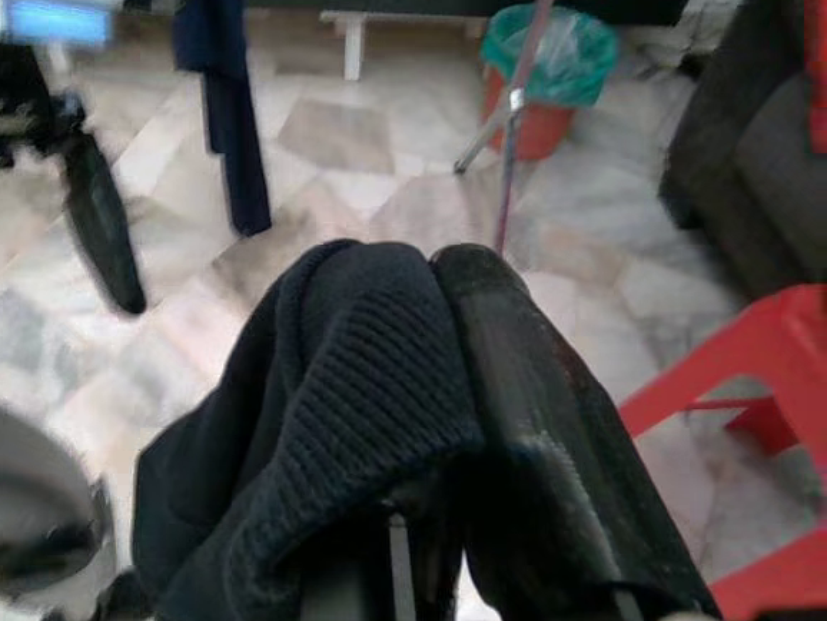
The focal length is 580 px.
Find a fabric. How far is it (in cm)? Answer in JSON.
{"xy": [777, 163], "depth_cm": 91.2}
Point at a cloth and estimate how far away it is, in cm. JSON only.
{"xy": [342, 399], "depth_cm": 6.2}
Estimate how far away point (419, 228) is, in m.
1.13
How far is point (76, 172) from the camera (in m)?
0.25
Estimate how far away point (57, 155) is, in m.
0.25
